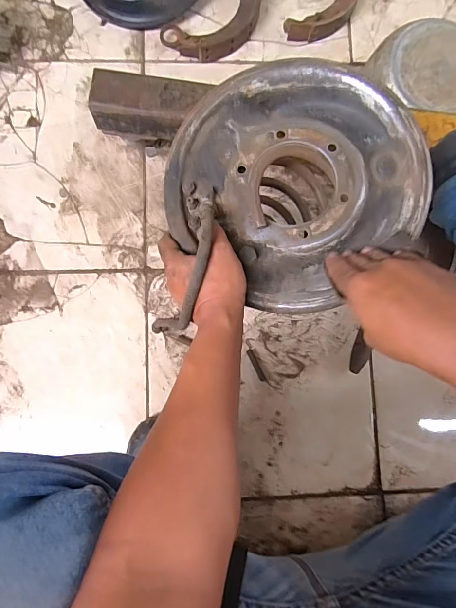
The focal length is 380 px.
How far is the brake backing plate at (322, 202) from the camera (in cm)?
40.4
